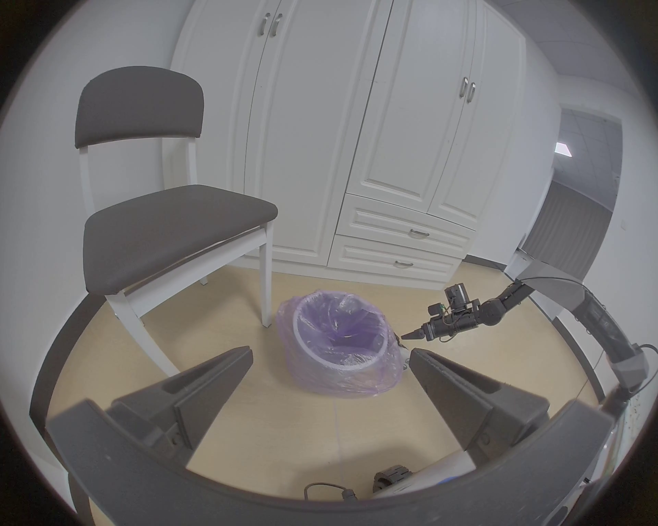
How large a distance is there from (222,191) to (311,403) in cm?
64.1

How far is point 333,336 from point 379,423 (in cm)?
30.7

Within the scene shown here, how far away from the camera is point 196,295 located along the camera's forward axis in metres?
0.639

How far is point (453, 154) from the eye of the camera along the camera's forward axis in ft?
1.935

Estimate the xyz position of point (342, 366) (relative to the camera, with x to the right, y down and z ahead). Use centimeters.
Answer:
(2.7, 19.8, 31.3)

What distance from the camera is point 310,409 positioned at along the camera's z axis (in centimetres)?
41.1

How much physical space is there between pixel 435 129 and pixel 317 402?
1.048 metres

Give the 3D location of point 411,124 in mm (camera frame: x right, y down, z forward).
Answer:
(319, -531, 530)

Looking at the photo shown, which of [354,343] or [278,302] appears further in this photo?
[278,302]

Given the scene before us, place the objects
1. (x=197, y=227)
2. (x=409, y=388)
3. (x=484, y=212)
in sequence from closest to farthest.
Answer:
(x=197, y=227)
(x=409, y=388)
(x=484, y=212)

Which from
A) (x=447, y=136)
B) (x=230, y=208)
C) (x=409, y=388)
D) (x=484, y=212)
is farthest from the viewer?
(x=484, y=212)

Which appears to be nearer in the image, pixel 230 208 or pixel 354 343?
pixel 230 208

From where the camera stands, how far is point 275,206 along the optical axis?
0.396 meters

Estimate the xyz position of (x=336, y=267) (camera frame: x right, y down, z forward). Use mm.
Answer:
(43, 20, 885)

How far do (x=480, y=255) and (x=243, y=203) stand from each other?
2232mm

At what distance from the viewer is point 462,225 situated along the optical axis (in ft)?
2.570

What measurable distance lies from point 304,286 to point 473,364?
88.7 cm

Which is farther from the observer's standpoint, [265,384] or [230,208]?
[265,384]

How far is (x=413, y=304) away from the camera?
89.1 cm

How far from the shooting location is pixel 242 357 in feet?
0.289

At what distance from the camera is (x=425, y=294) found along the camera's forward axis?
3.241 feet

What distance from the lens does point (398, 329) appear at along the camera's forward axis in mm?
730

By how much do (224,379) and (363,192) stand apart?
0.728 meters
